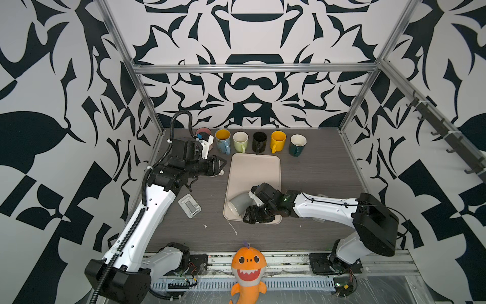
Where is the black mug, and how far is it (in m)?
(259, 140), 1.088 m
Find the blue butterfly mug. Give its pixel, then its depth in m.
(223, 138), 1.036 m
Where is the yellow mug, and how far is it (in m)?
(278, 139), 1.053 m
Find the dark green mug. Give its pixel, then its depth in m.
(297, 143), 1.055 m
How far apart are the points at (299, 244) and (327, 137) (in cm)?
69.9
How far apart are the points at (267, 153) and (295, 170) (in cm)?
18.7
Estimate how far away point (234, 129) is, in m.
1.272
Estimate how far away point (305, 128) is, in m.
1.268
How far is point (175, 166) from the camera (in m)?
0.544
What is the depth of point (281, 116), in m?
1.218
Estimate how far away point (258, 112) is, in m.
1.184
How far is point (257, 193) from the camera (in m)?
0.676
